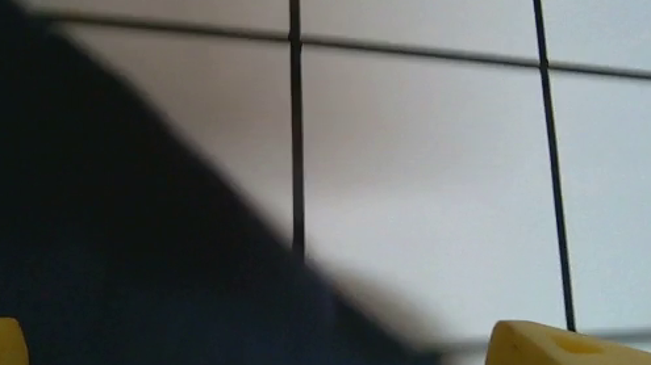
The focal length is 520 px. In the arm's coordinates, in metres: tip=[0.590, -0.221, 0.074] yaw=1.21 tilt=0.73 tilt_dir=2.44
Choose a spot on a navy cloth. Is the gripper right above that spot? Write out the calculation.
Navy cloth: pixel (9, 183)
Spot straight below the gripper: (199, 319)
Gap right in the image ≈ -0.052 m
Gap up in the image ≈ 0.036 m
Image right, in the arm's axes = (cos(yaw), sin(yaw)) = (cos(1.21), sin(1.21)) = (0.353, 0.936)
Image up, in the arm's axes = (-sin(yaw), cos(yaw)) = (-0.936, 0.353)
Move = gap right × image right + gap up × image up = -0.052 × (0.353, 0.936) + 0.036 × (-0.936, 0.353) = (-0.052, -0.036) m
Target = tip + move = (0.590, -0.221) + (-0.052, -0.036) = (0.538, -0.257) m
Distance to move = √((-0.052)² + (-0.036)²) = 0.063 m
Lined up (within 0.02 m)? 0.063 ≥ 0.02, so no
